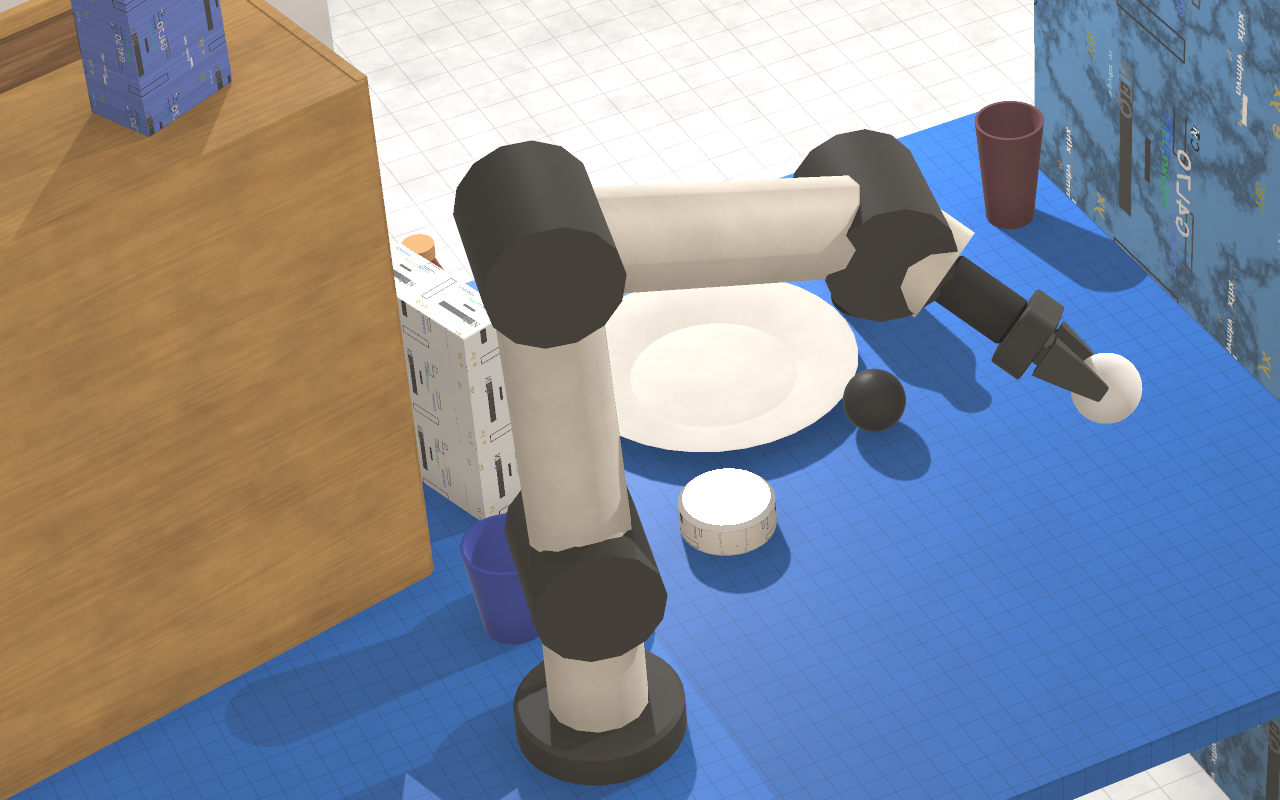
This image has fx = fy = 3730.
1. Work out whether the can at pixel (727, 512) or the surface at (397, 235) is the more distant one. Answer in a sentence.
Between the can at pixel (727, 512) and the surface at (397, 235), the more distant from the lens is the surface at (397, 235).
2. Distance of the plate at pixel (726, 365) from the lens (m)? Answer in a sentence.
The estimated depth of the plate at pixel (726, 365) from the camera is 3.44 meters.
3. How far apart, point to point, are the box at pixel (455, 388) and the plate at pixel (726, 365) (m)? Reply in plain English.
Straight-line distance, the box at pixel (455, 388) to the plate at pixel (726, 365): 0.33 meters.
4. Find the depth of the ball at pixel (1117, 392). I need it in m. Answer in a sentence.
Relative to the camera, the ball at pixel (1117, 392) sits at a depth of 2.95 meters.
5. Measure the straight-line distance from the ball at pixel (1117, 392) to the surface at (735, 502). I need it in m. Answer in a sentence.
distance from the ball at pixel (1117, 392) to the surface at (735, 502) is roughly 0.42 meters
6. Checking: how far is the box at pixel (455, 388) from my camera right now (m)? Answer in a sentence.
The picture puts the box at pixel (455, 388) at a depth of 3.21 meters.
7. Along the viewing direction, how far away is the surface at (735, 502) (m)? Answer in a sentence.
The surface at (735, 502) lies at roughly 3.24 meters from the camera.
8. The surface at (146, 16) closer than the surface at (393, 223)?
yes
